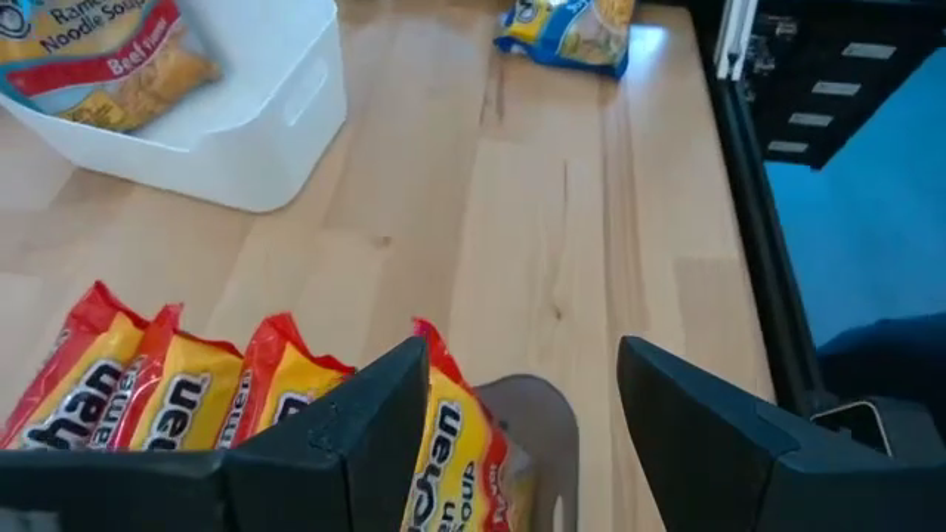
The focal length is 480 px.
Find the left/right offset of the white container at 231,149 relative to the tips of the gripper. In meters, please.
It comes to 0.153 meters left.

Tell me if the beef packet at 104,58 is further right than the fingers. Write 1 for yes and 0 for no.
0

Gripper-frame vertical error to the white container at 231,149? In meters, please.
The gripper should go 0.027 meters up.

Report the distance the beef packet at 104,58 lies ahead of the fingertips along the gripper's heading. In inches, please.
9.2 inches forward.

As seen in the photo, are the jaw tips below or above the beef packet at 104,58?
The jaw tips appear below the beef packet at 104,58 in the photo.

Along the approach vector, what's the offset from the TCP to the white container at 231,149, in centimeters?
About 18.6 centimeters.

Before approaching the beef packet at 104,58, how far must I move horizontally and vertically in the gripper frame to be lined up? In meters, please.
Move the gripper 0.250 meters left and 0.080 meters up.

